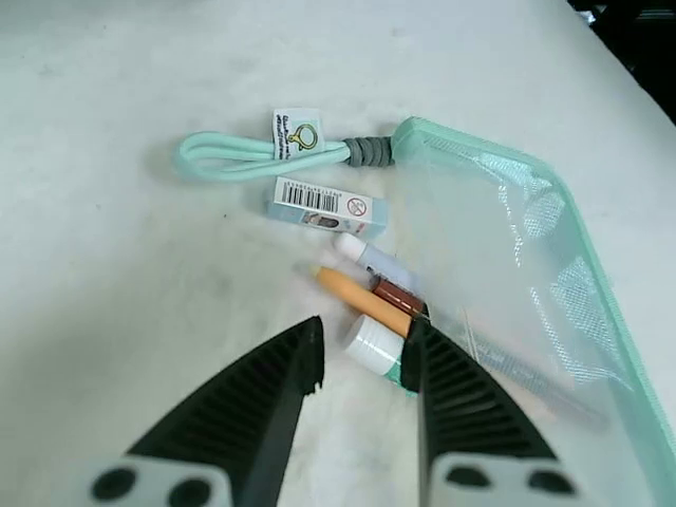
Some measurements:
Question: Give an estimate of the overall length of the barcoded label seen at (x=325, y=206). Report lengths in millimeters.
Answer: 57

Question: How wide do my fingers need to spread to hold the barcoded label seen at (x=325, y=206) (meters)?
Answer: 0.020

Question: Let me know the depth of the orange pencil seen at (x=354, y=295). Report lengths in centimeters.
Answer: 21.8

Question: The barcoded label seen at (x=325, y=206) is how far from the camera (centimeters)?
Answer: 22.6

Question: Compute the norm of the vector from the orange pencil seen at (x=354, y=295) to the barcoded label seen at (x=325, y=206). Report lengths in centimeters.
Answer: 4.4

